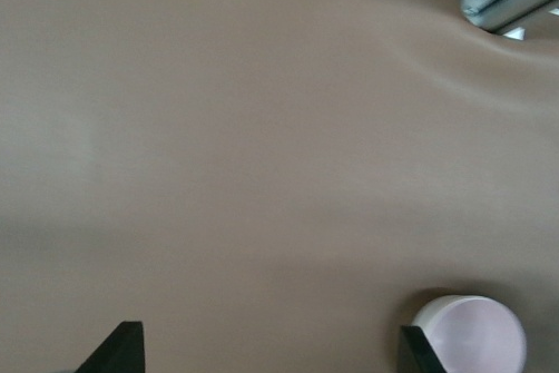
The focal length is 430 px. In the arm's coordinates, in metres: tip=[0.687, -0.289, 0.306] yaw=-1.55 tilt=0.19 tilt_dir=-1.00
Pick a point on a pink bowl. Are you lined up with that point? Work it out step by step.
Pink bowl: at (473, 337)
Spot straight below the gripper: (245, 247)
Gap right in the picture ~ 0.257 m
Gap up in the picture ~ -0.113 m
Picture right, in the arm's axes = (cos(yaw), sin(yaw)) = (cos(-1.55), sin(-1.55)) = (0.021, -1.000)
Picture up, in the arm's axes = (-sin(yaw), cos(yaw)) = (1.000, 0.021)
Move = gap right * picture right + gap up * picture up = 0.257 * (0.021, -1.000) + (-0.113) * (1.000, 0.021) = (-0.108, -0.259) m
Goal = tip + move = (0.687, -0.289) + (-0.108, -0.259) = (0.579, -0.548) m
Length of the move = sqrt((-0.108)**2 + (-0.259)**2) = 0.281 m
Lined up (within 0.02 m)? 0.281 >= 0.02, so no
